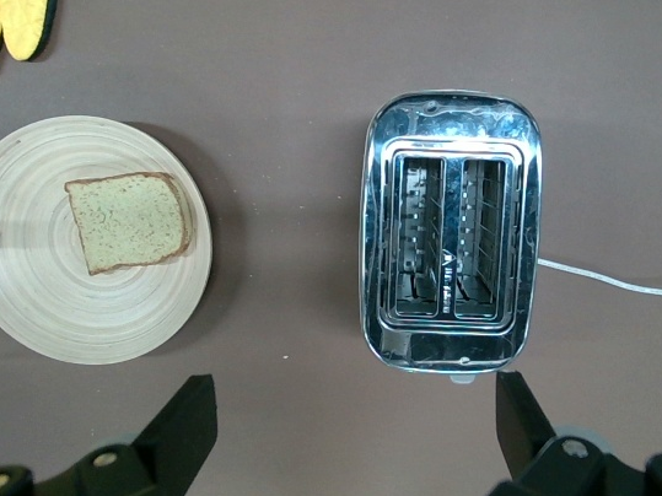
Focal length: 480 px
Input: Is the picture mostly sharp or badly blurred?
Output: Mostly sharp
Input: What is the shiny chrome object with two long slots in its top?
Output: It is a two-slot toaster.
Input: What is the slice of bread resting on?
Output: A round, pale plate
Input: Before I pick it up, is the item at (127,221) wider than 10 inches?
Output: no
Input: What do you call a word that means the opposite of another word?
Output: An antonym
